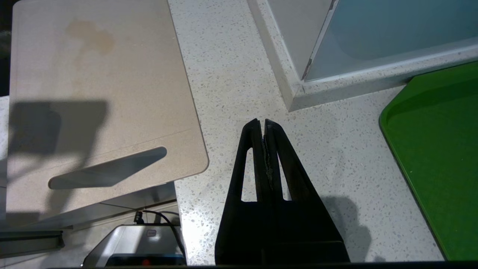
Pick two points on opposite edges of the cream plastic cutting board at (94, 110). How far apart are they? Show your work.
Physical size ~ 26.8 cm
Opposite edges: (10, 110), (195, 110)
Apparent size = 195 - 10 = 185 px
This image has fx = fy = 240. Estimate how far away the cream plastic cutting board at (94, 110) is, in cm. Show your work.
Depth = focal length * physical size / apparent size = 240 * 26.8 / 185 = 34.8 cm
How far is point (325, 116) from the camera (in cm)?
33.2
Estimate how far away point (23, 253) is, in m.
0.884
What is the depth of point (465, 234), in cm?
27.4
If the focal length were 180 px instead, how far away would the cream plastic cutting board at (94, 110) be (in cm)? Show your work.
Depth = focal length * physical size / apparent size = 180 * 26.8 / 185 = 26.1 cm
